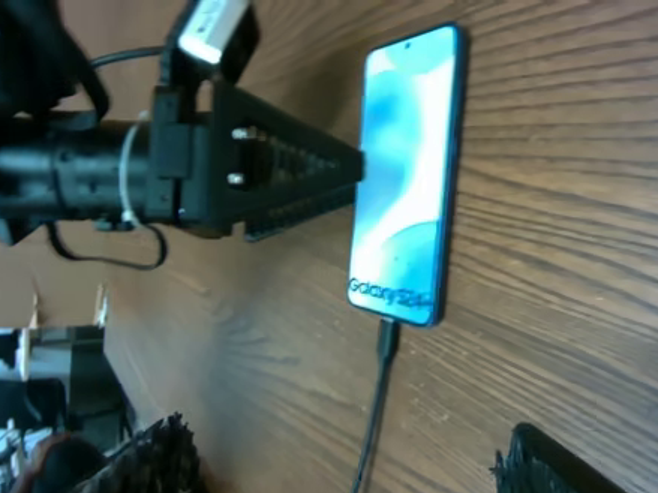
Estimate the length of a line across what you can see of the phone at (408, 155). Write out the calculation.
Real span ~ 15.6 cm
Edges: (396, 318), (417, 34)
Span in the image = sqrt((417 - 396)**2 + (318 - 34)**2) = 285 px
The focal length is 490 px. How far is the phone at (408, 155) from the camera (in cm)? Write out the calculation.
Depth = focal length * real span / span in the image = 490 * 15.6 / 285 = 26.8 cm
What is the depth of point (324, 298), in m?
0.345
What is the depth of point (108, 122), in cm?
24.5
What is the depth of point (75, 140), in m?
0.239
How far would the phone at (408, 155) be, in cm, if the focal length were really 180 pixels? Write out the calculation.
Depth = focal length * real span / span in the image = 180 * 15.6 / 285 = 9.9 cm
